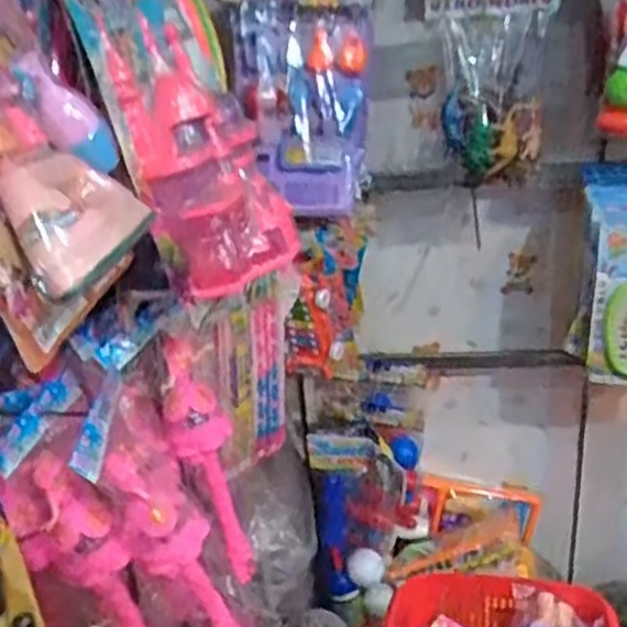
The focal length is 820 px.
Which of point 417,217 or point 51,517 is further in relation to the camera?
point 417,217

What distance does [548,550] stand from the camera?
5.904 feet

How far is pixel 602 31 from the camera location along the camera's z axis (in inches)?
45.71

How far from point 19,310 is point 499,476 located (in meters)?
1.452

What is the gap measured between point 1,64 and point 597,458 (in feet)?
4.852

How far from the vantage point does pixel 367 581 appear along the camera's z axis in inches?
58.90

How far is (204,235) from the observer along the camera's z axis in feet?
2.486

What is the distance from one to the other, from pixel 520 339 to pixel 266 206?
0.981 m

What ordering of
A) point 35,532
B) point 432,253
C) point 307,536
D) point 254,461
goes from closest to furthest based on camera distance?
point 35,532, point 254,461, point 307,536, point 432,253

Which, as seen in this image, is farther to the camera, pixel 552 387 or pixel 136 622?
pixel 552 387

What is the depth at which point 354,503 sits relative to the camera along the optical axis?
153.7cm

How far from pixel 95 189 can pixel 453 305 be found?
1.158 metres

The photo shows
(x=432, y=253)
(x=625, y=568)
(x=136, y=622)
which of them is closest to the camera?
(x=136, y=622)

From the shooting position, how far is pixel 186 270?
0.767m

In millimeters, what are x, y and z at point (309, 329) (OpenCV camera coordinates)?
(-6, 27, 1366)

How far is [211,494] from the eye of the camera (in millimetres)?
1056

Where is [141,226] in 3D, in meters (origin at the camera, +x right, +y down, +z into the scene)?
(-0.128, -0.065, 0.625)

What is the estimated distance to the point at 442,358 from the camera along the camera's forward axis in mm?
1666

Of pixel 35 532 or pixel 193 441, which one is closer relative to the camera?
pixel 35 532

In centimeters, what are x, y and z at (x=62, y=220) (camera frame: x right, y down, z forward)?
(-16.3, -6.0, 54.6)

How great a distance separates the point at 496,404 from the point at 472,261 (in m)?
0.340

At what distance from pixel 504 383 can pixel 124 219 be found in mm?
1236

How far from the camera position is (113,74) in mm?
701
